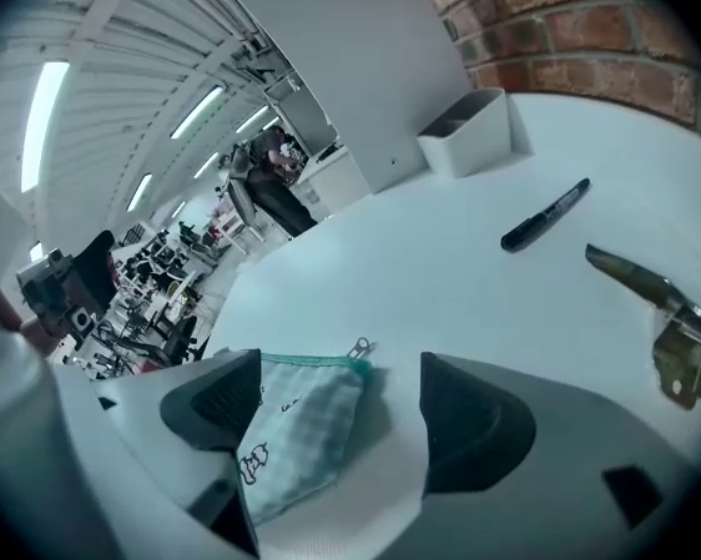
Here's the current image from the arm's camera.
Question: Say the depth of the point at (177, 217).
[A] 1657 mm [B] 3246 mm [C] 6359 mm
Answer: [B] 3246 mm

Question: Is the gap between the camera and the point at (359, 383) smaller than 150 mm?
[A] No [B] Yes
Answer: [B] Yes

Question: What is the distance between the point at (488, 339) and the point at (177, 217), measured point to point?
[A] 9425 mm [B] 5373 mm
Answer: [B] 5373 mm

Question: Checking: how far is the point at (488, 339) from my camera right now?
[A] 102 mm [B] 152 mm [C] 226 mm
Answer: [A] 102 mm

